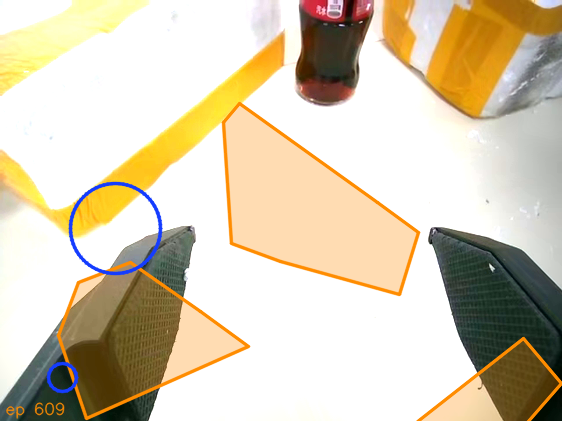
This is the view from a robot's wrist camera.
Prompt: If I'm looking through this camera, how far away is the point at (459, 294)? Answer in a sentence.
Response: The distance from the camera to the point at (459, 294) comes out to 88 mm.

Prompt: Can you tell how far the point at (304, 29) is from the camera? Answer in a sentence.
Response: The point at (304, 29) sits 263 mm from the camera.

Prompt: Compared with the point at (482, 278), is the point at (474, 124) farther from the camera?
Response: Yep

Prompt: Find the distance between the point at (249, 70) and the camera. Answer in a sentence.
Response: The point at (249, 70) sits 286 mm from the camera.

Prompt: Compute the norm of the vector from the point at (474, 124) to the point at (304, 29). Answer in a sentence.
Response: The point at (474, 124) and the point at (304, 29) are 154 mm apart.

